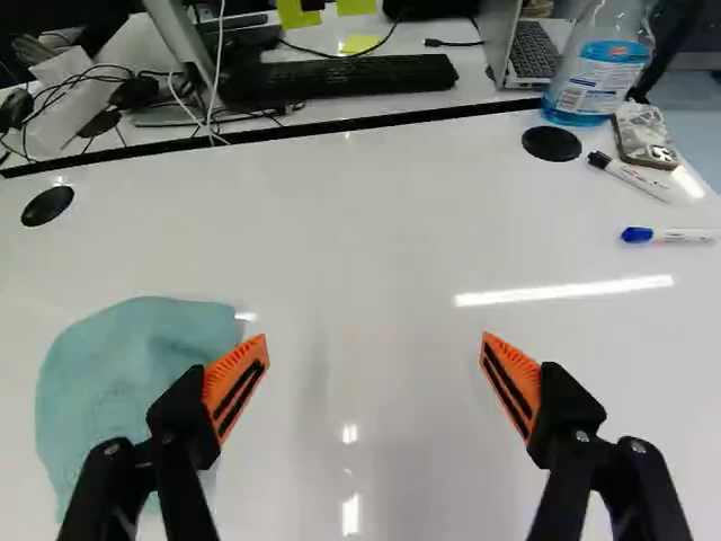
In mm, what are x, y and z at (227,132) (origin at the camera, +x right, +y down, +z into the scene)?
(-254, -263, 472)

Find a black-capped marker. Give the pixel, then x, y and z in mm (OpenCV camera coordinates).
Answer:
[640, 178], at (365, -139, 355)

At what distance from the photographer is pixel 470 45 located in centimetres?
58.1

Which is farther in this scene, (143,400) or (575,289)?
(575,289)

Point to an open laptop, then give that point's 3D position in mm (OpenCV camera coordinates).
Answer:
(527, 51), at (311, -456, 522)

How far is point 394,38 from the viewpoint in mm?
614

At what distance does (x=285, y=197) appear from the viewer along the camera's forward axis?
1.282 feet

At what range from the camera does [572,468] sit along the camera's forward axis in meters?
0.09

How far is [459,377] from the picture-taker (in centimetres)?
25.7

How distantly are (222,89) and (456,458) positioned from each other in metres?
0.66

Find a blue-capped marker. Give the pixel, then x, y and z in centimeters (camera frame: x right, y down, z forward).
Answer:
[670,236], at (36.1, -5.4, 31.4)

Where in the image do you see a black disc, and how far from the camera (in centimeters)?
(552, 143), 41.7 centimeters

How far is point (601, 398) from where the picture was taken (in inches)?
9.48

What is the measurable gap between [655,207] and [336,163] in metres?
0.44

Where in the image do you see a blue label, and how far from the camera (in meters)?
(597, 71), 0.366 meters

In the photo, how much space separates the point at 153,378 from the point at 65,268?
0.29 metres

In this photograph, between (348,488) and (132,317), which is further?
(132,317)

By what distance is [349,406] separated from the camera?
0.25 meters

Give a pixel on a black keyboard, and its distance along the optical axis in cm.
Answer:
[349, 77], 48.8 cm

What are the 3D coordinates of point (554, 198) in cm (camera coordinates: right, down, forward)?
(25.0, -11.2, 36.2)

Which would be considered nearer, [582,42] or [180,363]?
[180,363]

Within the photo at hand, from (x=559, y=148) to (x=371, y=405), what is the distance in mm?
462

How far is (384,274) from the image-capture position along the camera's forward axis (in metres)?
0.32
